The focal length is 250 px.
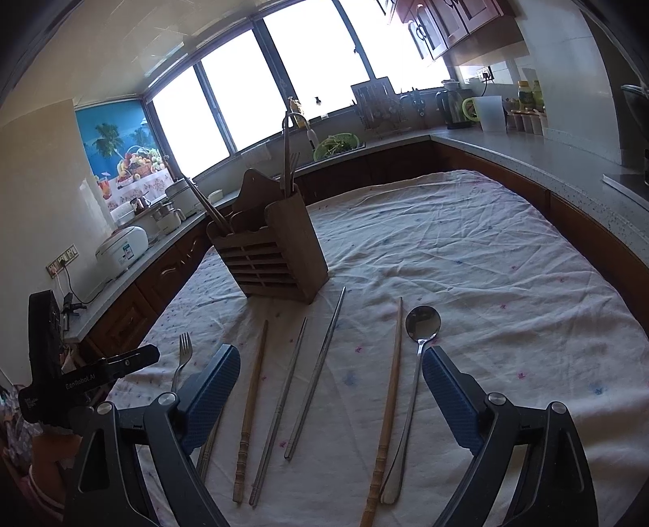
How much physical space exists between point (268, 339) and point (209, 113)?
236.1cm

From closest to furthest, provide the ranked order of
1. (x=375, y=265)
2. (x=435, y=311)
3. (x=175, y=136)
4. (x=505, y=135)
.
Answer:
(x=435, y=311), (x=375, y=265), (x=505, y=135), (x=175, y=136)

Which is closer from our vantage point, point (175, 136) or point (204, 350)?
point (204, 350)

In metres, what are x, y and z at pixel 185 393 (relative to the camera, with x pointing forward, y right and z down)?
(0.074, -0.053, 0.043)

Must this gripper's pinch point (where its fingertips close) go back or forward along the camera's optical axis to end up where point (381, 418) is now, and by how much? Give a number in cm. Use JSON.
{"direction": "forward", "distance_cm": 4.5}

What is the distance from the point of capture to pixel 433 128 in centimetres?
125.7

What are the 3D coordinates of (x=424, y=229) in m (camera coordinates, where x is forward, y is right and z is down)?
(0.388, 0.157, -0.080)

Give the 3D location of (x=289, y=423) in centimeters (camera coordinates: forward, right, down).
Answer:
(19.7, -3.7, 13.2)

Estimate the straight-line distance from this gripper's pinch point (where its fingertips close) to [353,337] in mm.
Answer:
136

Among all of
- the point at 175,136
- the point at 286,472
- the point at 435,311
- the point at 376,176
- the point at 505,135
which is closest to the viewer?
the point at 286,472

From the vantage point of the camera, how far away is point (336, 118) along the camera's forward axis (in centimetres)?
154.6

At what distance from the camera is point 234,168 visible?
6.056 ft

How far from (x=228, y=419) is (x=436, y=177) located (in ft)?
2.050

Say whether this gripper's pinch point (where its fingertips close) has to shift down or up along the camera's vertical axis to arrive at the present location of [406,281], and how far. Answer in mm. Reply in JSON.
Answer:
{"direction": "up", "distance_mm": 32}

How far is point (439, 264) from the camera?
1.000 feet

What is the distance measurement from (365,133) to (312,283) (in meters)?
1.551

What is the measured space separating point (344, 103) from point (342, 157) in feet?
2.741

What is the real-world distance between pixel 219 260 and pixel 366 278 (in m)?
0.472

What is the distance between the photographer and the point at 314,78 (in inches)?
59.68

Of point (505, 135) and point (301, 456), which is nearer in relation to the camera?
point (301, 456)

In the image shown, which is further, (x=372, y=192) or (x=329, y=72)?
(x=329, y=72)

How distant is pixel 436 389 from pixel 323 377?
0.153 m

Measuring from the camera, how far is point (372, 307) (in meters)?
0.288

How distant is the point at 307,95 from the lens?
5.241 feet

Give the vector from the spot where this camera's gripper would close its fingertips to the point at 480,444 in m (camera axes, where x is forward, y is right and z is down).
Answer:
(-0.075, 0.047, 0.016)

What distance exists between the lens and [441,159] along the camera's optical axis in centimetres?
101.7

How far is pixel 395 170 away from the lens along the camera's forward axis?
1204mm
